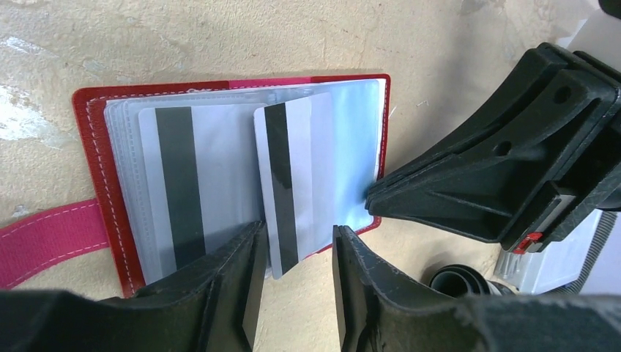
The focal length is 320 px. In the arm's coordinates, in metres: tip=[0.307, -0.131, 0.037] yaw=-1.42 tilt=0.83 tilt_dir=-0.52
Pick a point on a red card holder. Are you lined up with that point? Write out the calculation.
Red card holder: at (91, 97)
Where the gripper would land if lowered straight down: (280, 219)
Error right in the image ≈ -0.074 m
Error up in the image ≈ 0.060 m
Image right, in the arm's axes = (cos(yaw), sin(yaw)) = (cos(-1.42), sin(-1.42)) = (0.150, -0.989)
Image up, in the arm's axes = (-sin(yaw), cos(yaw)) = (0.989, 0.150)
Move = error right × image right + error up × image up = -0.074 × (0.150, -0.989) + 0.060 × (0.989, 0.150) = (0.048, 0.082) m
New position = tip + move = (0.307, -0.131) + (0.048, 0.082) = (0.355, -0.049) m
Distance to move = √(0.048² + 0.082²) = 0.095 m
Lined up (within 0.02 m)? 0.095 ≥ 0.02, so no
